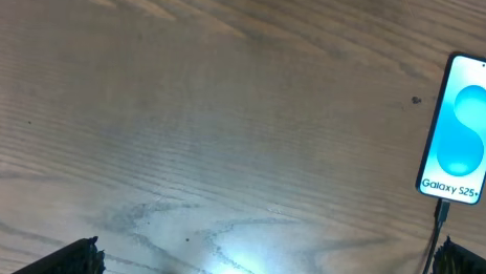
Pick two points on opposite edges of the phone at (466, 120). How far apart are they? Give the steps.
Actual size ≈ 16.1 cm
Edge pixels: (446, 199), (483, 57)
Apparent size = √((483 - 446)² + (199 - 57)²) = 147 px
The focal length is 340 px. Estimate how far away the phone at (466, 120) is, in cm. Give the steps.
Distance from the camera = focal length · actual size / apparent size = 340 · 16.1 / 147 = 37.2 cm
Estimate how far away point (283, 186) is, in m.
0.372
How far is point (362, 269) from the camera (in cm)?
38.9
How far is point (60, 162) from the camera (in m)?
0.348
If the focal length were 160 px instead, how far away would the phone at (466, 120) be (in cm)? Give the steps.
Distance from the camera = focal length · actual size / apparent size = 160 · 16.1 / 147 = 17.5 cm
